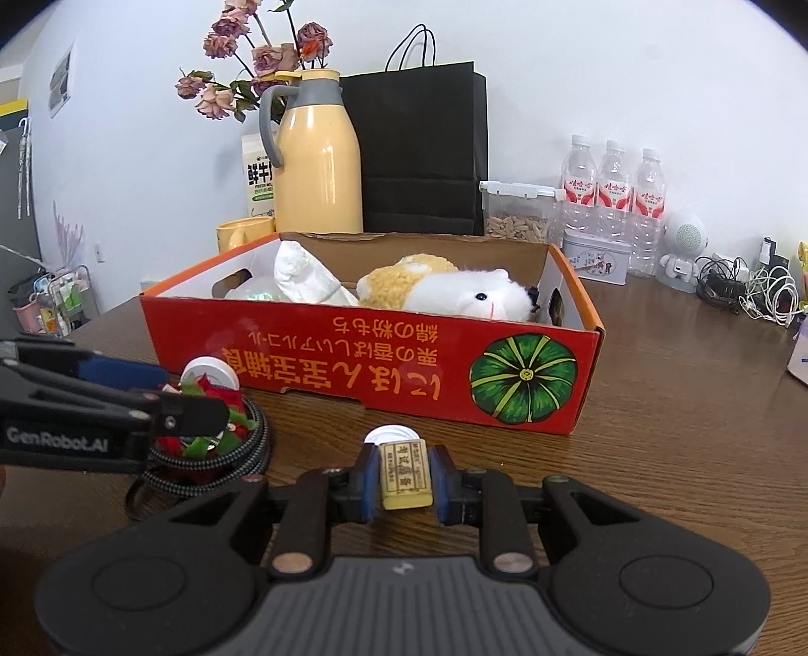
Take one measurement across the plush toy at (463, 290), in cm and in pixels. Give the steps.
Real size ≈ 7.4 cm
Edges: (413, 286), (530, 297)
Size in the image = sqrt((530 - 413)^2 + (297 - 286)^2) = 118 px
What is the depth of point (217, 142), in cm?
76.9
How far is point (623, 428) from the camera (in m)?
0.21
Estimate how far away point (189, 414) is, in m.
0.14
